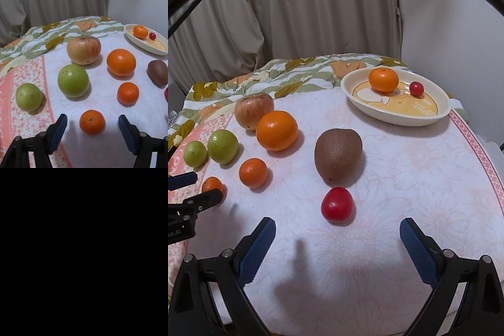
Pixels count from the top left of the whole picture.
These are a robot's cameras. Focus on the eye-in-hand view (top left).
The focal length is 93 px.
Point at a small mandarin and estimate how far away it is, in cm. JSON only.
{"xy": [92, 121], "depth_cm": 11.5}
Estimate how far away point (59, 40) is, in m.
0.549
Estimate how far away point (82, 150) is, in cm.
12.0
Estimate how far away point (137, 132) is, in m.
0.075
